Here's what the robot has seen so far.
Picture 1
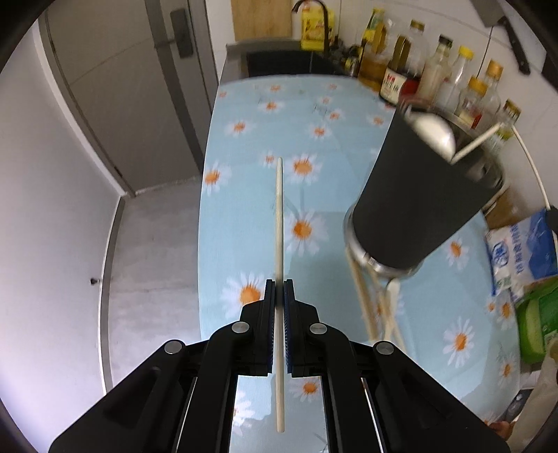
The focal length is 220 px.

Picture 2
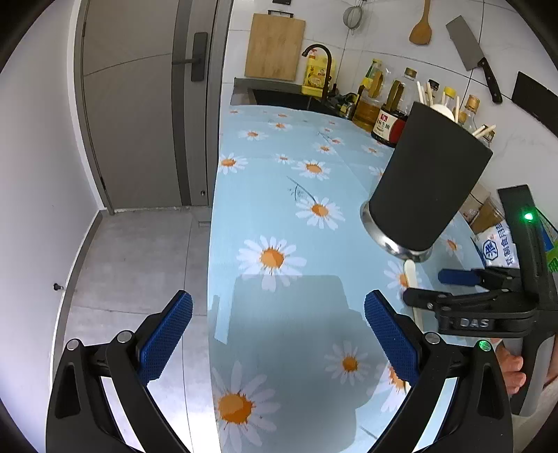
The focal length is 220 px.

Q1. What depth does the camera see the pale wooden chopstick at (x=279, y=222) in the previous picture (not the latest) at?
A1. 14.6 cm

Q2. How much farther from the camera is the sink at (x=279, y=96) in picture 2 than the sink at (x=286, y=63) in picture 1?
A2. 14.9 cm

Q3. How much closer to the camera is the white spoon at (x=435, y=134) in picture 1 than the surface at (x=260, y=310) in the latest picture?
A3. 6.1 cm

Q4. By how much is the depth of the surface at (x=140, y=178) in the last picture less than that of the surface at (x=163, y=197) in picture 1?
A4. 23.5 cm

